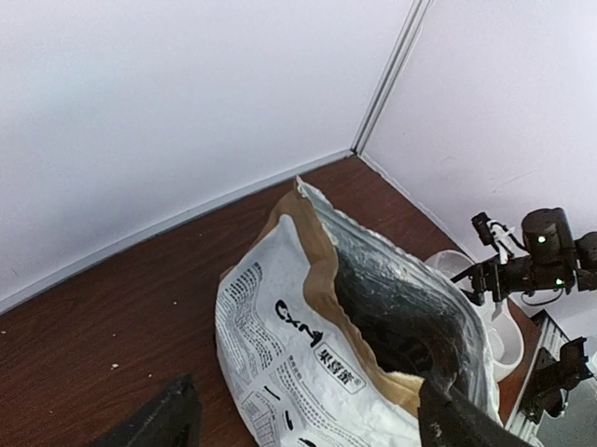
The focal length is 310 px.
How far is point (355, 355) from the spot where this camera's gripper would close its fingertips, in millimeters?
102

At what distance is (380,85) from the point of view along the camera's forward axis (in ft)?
2.451

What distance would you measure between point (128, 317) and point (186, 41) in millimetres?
409

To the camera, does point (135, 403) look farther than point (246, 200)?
No

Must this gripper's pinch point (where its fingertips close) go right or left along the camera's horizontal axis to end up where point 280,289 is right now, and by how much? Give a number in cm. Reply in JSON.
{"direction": "left", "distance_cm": 2.1}

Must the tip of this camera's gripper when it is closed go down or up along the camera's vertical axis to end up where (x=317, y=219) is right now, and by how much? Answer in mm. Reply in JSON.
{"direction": "up", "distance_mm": 62}

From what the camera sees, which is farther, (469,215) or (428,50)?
(469,215)

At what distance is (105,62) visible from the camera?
0.949 ft

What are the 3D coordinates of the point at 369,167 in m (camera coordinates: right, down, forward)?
(0.173, -0.179, 0.832)

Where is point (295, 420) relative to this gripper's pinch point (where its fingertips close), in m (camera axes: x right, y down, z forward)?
(-0.010, 0.100, 0.132)

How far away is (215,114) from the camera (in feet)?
1.569

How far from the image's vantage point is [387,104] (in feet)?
2.568

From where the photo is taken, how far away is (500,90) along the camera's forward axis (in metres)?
0.559

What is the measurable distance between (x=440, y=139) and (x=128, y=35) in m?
0.702

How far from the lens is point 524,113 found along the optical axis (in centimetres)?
53.9

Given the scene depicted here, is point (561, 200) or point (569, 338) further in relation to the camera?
point (569, 338)

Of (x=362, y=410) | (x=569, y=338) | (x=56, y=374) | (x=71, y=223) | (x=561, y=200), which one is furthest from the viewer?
(x=569, y=338)

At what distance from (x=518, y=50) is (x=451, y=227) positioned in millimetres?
487

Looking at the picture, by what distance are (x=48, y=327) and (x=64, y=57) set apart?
0.386 meters

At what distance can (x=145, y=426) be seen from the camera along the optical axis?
60 mm

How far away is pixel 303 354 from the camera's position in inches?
8.47

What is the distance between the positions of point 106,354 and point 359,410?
0.376 metres

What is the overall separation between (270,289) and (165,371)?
0.270 meters

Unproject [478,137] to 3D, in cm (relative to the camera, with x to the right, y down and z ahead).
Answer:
(40.8, -22.6, 64.3)

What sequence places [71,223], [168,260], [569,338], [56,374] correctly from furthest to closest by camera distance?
[569,338] → [168,260] → [71,223] → [56,374]

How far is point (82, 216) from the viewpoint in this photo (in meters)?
0.411

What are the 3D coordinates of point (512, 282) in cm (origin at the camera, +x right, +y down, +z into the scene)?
(32.2, 7.8, 41.4)
